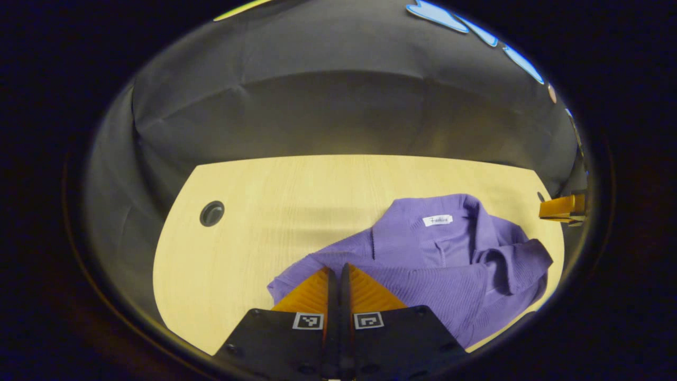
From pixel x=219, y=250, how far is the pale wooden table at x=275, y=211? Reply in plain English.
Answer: They're about 12.8 cm apart.
